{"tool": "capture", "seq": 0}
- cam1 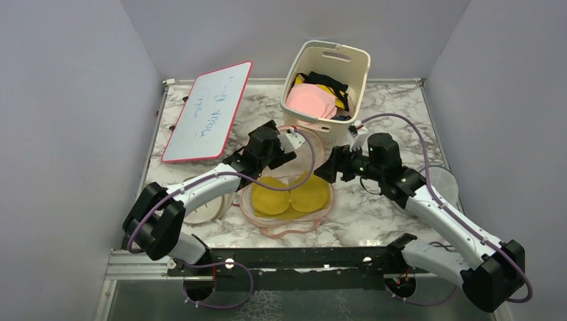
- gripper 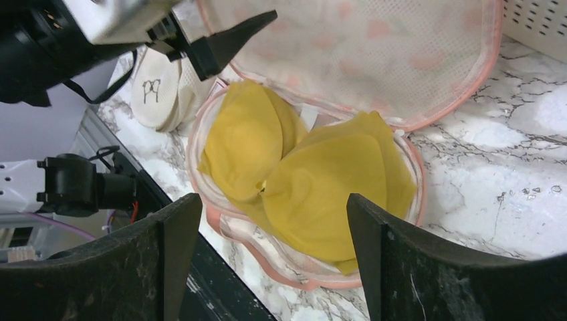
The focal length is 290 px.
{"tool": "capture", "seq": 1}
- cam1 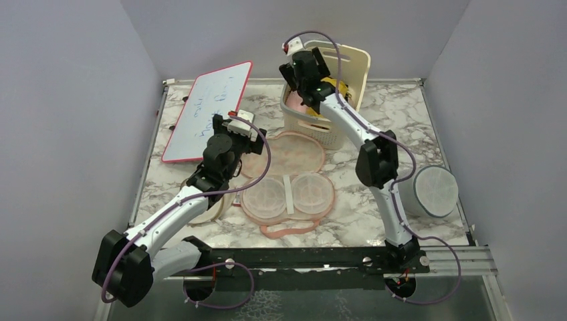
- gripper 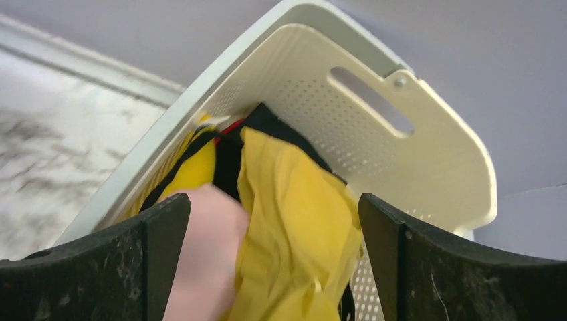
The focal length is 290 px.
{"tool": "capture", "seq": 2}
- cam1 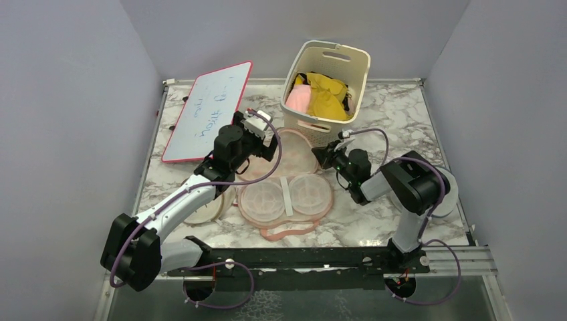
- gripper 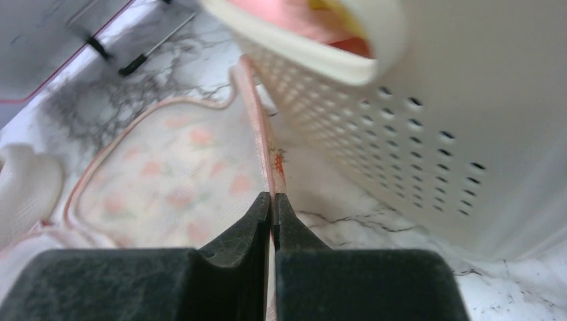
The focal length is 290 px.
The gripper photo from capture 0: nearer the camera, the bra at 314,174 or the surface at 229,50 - The surface at 229,50
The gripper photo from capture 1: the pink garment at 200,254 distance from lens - 7 in
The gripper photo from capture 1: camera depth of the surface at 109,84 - 13 in
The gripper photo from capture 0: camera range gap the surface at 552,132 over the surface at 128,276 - 6 in
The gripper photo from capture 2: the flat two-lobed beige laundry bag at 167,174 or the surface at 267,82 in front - The surface at 267,82
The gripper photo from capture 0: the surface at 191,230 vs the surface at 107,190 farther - The surface at 107,190
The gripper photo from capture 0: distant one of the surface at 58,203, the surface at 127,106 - The surface at 127,106
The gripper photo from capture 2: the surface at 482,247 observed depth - 6 in
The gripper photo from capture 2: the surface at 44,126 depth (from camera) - 18 in
